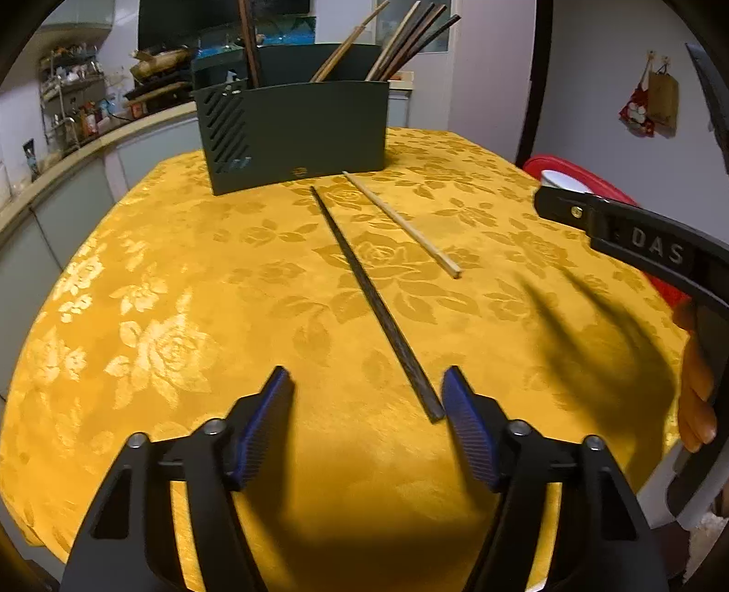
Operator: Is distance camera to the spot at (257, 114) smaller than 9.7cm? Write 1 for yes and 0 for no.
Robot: 0
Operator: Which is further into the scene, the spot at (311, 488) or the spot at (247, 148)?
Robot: the spot at (247, 148)
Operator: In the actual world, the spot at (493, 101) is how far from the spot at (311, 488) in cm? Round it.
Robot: approximately 101cm
